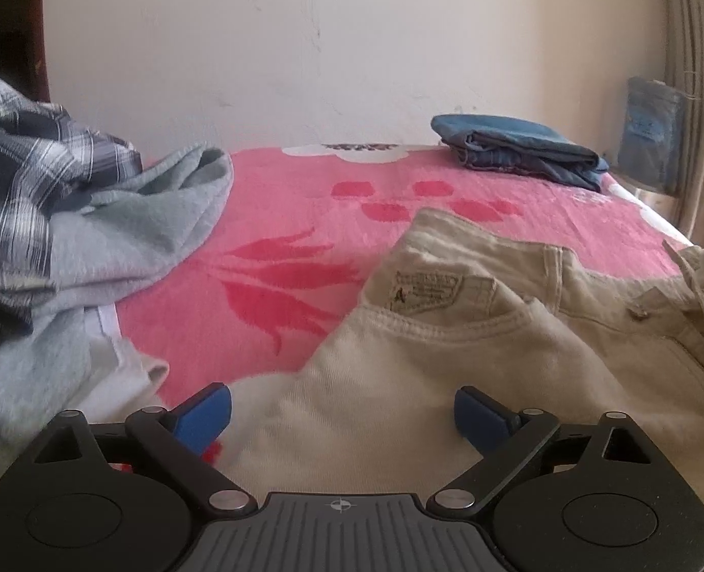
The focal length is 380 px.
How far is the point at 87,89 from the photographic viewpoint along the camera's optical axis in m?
1.131

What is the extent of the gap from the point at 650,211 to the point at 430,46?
1019mm

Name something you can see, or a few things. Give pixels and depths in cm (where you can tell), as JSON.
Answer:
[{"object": "pink blanket", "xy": [289, 230], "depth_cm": 32.3}, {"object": "plaid shirt", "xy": [0, 168]}, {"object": "grey sweatshirt", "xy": [102, 249], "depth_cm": 19.7}]

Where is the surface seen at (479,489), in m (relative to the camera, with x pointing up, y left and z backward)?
(-0.040, -0.026, -0.065)

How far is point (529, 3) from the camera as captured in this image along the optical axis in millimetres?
966

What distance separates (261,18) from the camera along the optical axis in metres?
1.047

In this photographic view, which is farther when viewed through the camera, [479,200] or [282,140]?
[282,140]

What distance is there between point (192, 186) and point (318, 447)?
25.4 cm

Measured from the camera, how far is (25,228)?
128 mm

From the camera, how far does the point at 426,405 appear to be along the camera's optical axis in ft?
0.500

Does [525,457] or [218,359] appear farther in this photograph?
[218,359]

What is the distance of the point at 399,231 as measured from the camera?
322mm

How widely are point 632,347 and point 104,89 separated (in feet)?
5.585

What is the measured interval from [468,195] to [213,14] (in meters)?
1.221

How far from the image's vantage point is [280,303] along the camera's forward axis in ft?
0.764

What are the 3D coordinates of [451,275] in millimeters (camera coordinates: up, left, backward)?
(6, -52, -195)

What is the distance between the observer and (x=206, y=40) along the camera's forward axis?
1.079m

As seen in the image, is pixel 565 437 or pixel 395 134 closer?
pixel 565 437
